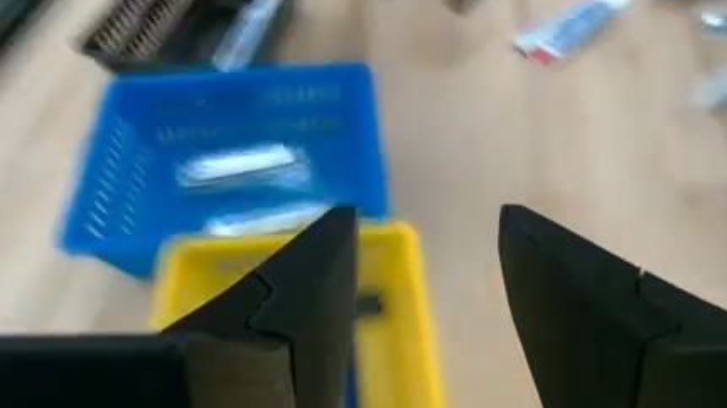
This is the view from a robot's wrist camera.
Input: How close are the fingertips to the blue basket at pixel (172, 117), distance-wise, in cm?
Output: 26.5 cm.
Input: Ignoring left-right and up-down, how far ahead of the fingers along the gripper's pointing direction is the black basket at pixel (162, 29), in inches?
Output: 12.2 in.
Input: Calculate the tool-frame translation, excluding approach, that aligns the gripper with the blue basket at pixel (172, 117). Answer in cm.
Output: Left: 13.9 cm / down: 4.6 cm.
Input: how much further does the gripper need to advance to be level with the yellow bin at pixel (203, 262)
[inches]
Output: 4.8 in.
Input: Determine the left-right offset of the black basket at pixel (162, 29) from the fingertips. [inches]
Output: Left: 6.9 in.
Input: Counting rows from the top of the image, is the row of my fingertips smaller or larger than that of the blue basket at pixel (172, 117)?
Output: Larger.
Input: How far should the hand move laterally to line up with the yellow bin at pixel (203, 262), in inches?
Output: Left: 3.7 in.
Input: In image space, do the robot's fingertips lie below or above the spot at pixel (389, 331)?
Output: Above.
